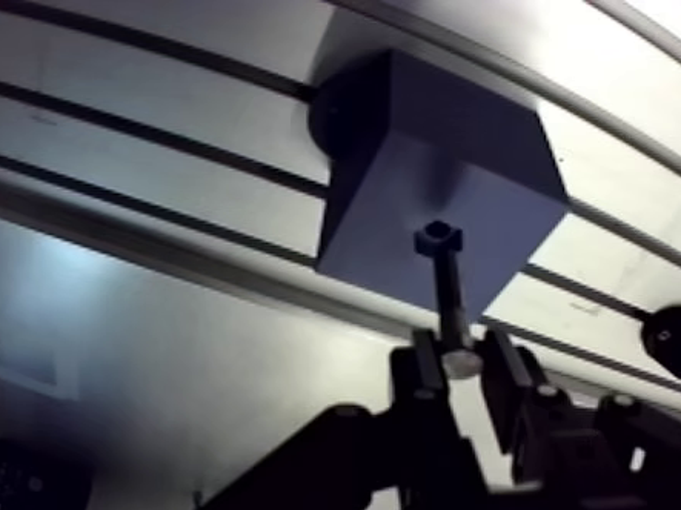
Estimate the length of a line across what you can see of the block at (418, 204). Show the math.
Actual span ≈ 9.8 cm
Edge pixels: (379, 294), (472, 83)
Span in pixels = √((472 - 379)² + (294 - 83)²) = 231 px
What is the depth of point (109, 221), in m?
0.319
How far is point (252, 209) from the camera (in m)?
0.307
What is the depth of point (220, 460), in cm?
50.0
